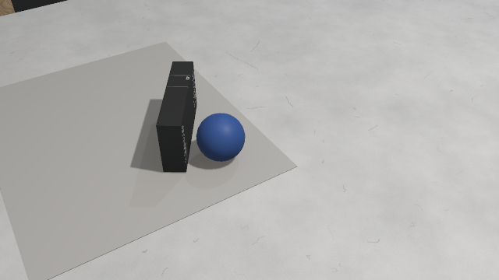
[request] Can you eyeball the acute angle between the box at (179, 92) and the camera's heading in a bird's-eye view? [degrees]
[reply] 0 degrees
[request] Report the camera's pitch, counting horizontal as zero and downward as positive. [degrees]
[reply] 39 degrees
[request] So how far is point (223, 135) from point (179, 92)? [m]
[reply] 0.053 metres
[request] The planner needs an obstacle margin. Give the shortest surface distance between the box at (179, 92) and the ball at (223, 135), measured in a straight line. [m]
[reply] 0.008 metres
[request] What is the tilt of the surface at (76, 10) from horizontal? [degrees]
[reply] 0 degrees
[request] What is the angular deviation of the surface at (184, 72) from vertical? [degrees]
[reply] 90 degrees
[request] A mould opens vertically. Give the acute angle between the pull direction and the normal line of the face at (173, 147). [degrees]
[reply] 90 degrees
